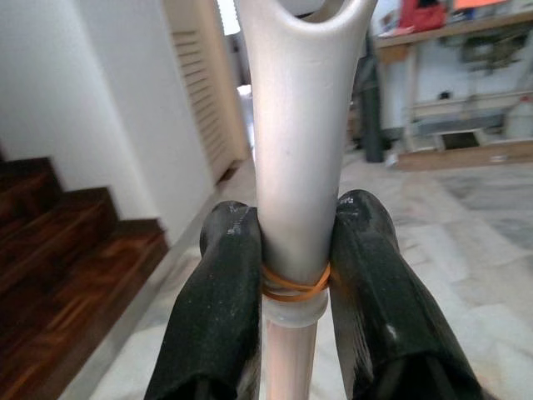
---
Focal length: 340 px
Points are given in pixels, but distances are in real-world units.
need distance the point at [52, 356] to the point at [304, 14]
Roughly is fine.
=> About 44 in, straight-line.
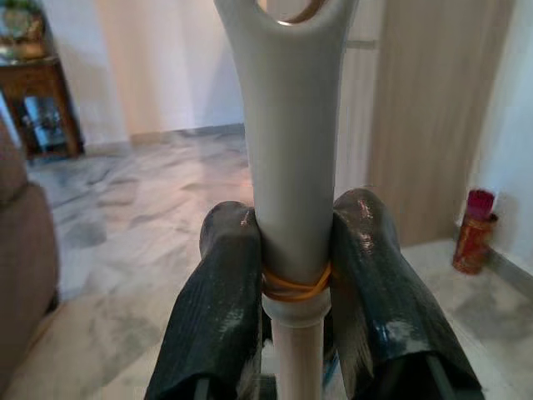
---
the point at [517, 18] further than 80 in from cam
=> No.
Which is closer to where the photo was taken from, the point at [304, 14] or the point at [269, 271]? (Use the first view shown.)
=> I'd say the point at [304, 14].
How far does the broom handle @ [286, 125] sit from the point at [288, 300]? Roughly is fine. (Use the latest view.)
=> Close to 2 in.
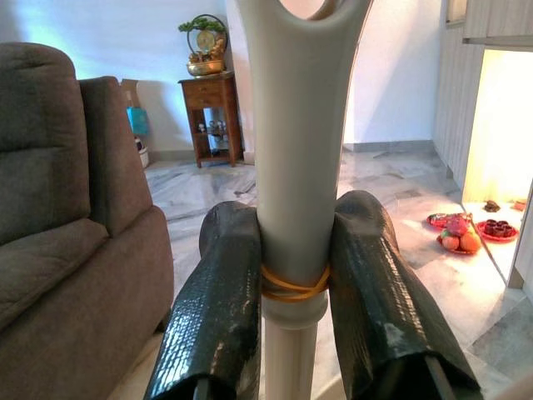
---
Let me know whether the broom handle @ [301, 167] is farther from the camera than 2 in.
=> Yes.
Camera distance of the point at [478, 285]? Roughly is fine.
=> Its depth is about 46 in.
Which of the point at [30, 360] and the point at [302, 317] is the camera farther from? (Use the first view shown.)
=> The more distant is the point at [30, 360].
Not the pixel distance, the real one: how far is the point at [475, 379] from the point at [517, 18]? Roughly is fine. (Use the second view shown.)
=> Somewhere around 52 in.
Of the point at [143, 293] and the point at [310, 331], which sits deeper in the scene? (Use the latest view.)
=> My answer is the point at [143, 293].
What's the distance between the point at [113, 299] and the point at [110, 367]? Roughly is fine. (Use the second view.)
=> Roughly 11 in.
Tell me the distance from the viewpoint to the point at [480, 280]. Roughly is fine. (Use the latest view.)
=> The point at [480, 280] sits about 47 in away.
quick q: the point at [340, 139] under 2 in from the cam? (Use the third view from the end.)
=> No.
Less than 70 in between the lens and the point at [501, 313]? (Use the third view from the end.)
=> Yes.
